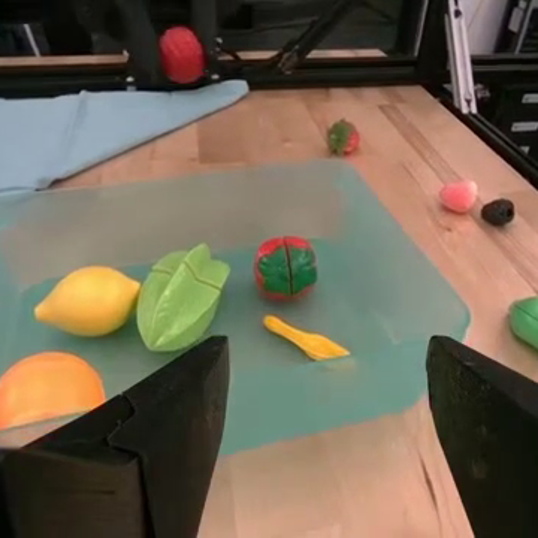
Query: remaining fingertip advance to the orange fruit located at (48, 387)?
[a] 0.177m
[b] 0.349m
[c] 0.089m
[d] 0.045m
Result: [c]
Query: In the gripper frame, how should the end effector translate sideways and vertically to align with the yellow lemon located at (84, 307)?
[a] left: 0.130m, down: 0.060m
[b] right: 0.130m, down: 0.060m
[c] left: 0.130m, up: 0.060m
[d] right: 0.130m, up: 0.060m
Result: [a]
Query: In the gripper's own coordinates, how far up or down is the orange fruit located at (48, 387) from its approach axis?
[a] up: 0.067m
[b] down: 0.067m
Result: [b]
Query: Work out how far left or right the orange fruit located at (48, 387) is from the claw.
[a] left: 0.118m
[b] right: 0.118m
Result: [a]
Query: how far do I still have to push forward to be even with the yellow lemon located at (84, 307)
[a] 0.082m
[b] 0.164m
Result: [b]
